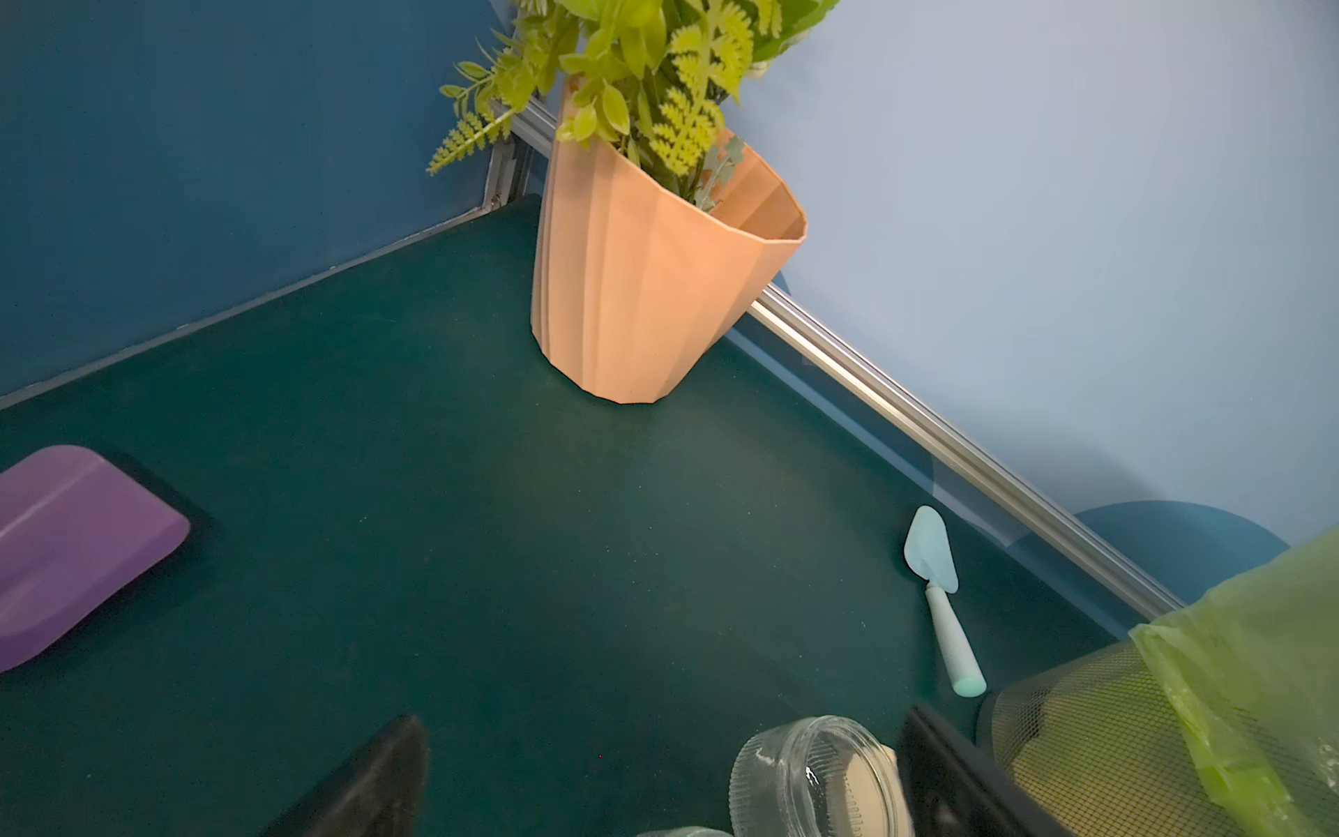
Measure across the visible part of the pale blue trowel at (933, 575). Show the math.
True size ≈ 18.3 cm
Edge pixels: (917, 511), (964, 696)
Apparent size = √((964 − 917)² + (696 − 511)²) = 191 px
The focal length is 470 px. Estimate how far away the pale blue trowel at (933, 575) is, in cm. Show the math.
Depth = focal length × true size ÷ apparent size = 470 × 18.3 ÷ 191 = 45.0 cm
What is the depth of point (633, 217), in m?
0.268
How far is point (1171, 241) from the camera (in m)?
0.385
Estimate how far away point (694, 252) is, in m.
0.284
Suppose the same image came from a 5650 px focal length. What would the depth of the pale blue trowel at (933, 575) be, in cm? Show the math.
Depth = focal length × true size ÷ apparent size = 5650 × 18.3 ÷ 191 = 541.3 cm
